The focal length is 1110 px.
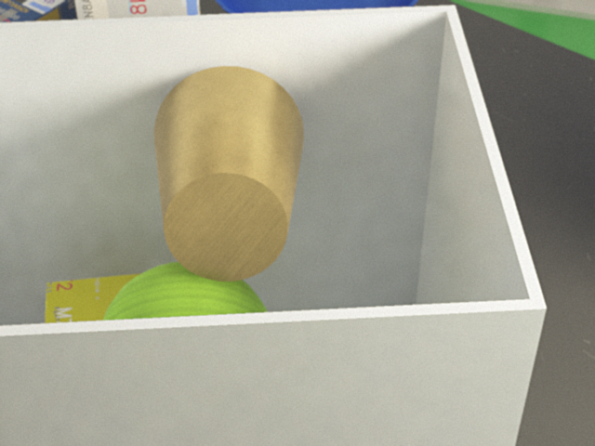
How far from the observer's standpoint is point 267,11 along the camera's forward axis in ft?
3.057

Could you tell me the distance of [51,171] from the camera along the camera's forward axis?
0.596 m

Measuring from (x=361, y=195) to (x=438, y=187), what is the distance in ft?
0.170

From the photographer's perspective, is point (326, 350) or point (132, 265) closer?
point (326, 350)

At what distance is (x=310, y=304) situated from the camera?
68.4cm

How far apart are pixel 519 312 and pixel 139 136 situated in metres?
0.257

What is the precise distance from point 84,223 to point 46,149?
0.186ft

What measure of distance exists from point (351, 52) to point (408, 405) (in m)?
0.198

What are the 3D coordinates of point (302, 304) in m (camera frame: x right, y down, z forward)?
(0.003, 0.050, 0.683)

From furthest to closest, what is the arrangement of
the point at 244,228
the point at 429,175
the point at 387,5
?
1. the point at 387,5
2. the point at 429,175
3. the point at 244,228

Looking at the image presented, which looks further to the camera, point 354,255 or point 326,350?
point 354,255

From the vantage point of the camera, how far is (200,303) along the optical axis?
48.7cm

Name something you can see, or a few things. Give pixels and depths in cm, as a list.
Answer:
- cup [227,170]: 47.4 cm

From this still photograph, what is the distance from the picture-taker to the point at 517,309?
401mm

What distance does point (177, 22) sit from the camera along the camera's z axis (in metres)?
0.537

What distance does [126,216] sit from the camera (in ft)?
2.044

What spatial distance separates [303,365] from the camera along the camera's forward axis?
415 mm

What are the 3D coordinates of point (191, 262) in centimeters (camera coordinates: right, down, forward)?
(-4.7, 1.8, 49.2)
